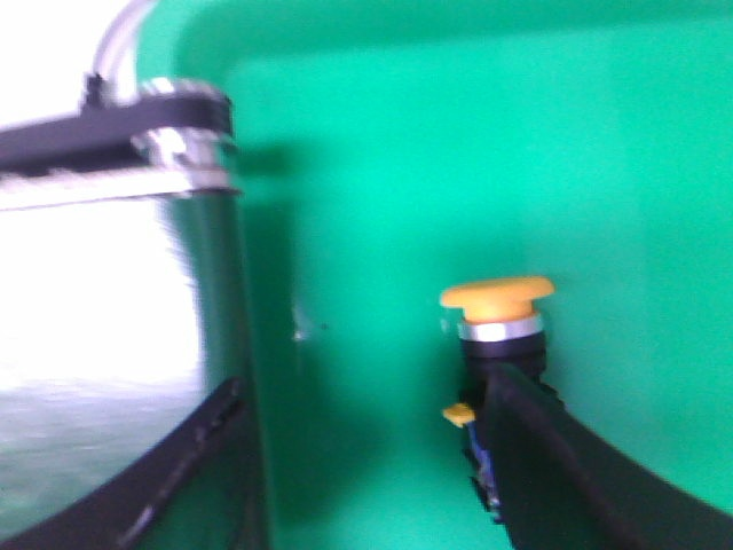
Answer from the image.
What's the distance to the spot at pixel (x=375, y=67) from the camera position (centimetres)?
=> 22.1
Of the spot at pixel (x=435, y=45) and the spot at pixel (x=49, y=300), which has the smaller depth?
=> spot at pixel (x=49, y=300)
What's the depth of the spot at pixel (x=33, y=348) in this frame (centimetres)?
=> 14.3
